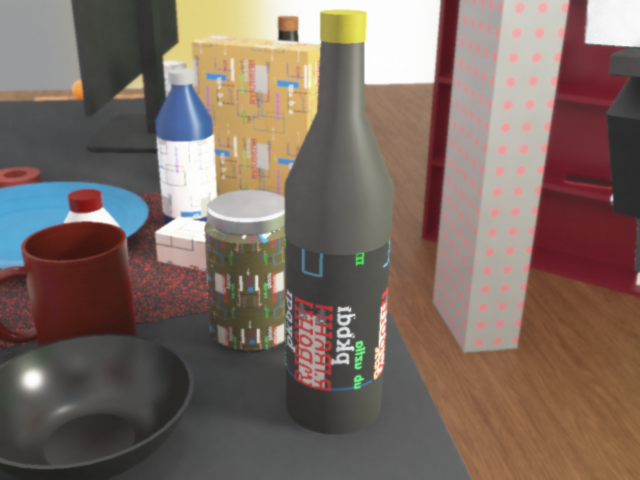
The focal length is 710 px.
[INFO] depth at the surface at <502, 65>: 66.5 in.
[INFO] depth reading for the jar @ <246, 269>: 23.4 in.
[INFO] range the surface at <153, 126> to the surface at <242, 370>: 28.7 in.
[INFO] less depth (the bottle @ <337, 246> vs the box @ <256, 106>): The bottle.
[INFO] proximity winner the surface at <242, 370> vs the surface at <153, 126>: The surface at <242, 370>.
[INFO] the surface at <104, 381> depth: 22.2 in.
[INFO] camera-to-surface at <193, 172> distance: 33.5 in.
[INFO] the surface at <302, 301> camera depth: 19.6 in.
